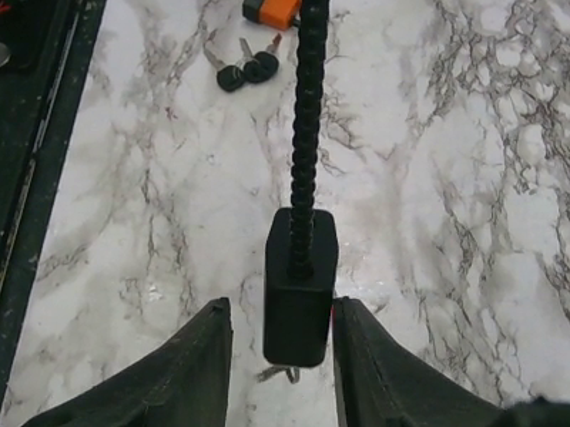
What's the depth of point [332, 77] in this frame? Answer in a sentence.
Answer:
That's 47.5 centimeters.
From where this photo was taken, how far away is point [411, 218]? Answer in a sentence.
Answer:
Its depth is about 41.1 centimeters.
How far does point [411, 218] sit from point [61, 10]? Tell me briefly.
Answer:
Around 36.4 centimeters.
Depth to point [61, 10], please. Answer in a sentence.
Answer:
Its depth is about 51.8 centimeters.
